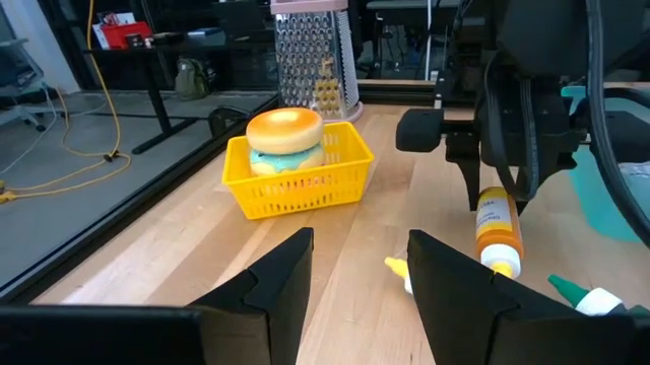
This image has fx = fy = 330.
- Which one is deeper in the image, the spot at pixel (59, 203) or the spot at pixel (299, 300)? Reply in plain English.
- Comparing the spot at pixel (299, 300) with the spot at pixel (59, 203), the object at greater depth is the spot at pixel (59, 203).
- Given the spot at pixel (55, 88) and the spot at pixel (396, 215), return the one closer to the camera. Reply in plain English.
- Looking at the spot at pixel (55, 88) and the spot at pixel (396, 215), the camera sits closer to the spot at pixel (396, 215).
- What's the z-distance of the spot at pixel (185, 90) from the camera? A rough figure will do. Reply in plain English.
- Seen from the camera, the spot at pixel (185, 90) lies at a depth of 351 cm.
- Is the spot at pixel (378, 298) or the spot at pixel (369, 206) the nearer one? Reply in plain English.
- Of the spot at pixel (378, 298) and the spot at pixel (369, 206), the one in front from the camera's view is the spot at pixel (378, 298).
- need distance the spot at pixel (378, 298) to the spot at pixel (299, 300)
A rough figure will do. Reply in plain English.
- Straight-line distance, the spot at pixel (378, 298) to the spot at pixel (299, 300): 19 cm.
